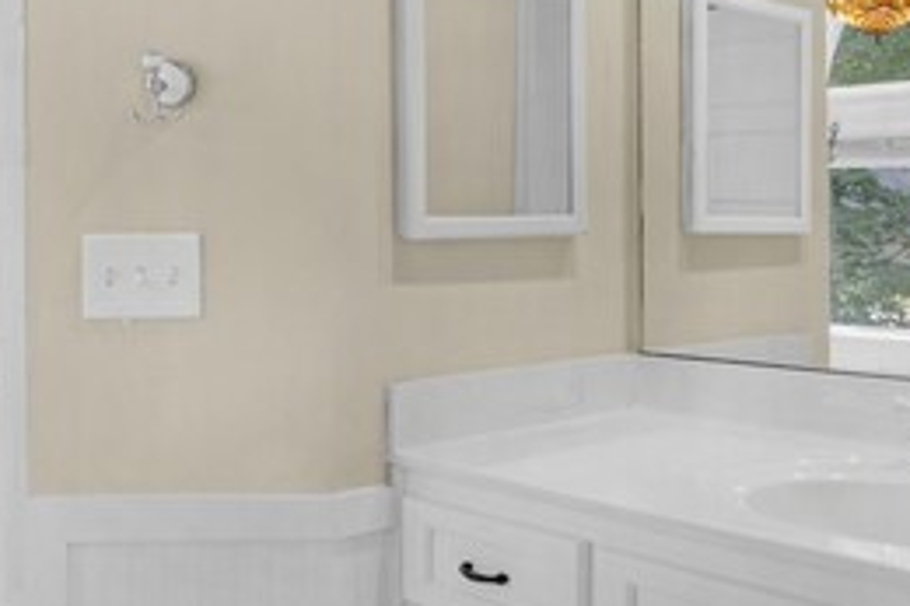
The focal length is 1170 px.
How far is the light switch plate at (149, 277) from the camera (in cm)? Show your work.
Endpoints: (80, 277), (202, 277)
Real size ≈ 17.4 cm
Size in the image = 202 - 80 = 122 px
Distance from the camera = focal length * real size / size in the image = 1170 * 17.4 / 122 = 166.9 cm
